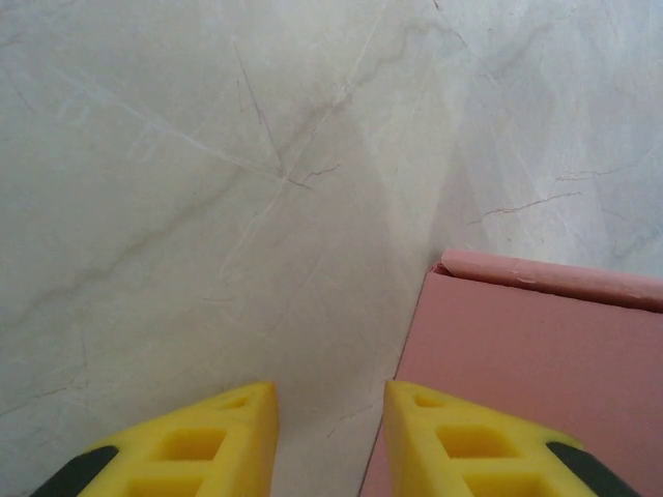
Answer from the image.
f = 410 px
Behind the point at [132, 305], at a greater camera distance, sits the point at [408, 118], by 3.5 cm.
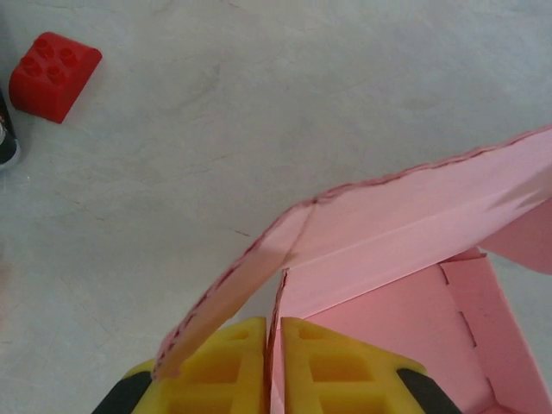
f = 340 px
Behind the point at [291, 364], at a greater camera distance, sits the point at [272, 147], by 19.1 cm.
